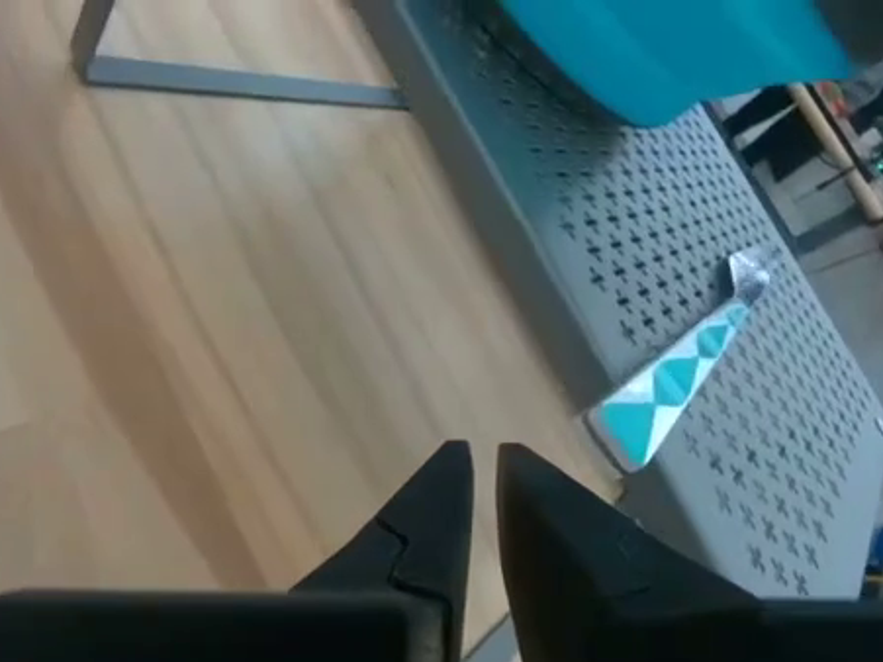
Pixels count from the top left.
- How far apart are the fingertips and the patterned utensil @ (674, 382)?
- Straight-line range from the fingertips to the patterned utensil @ (674, 382): 2.5 in.
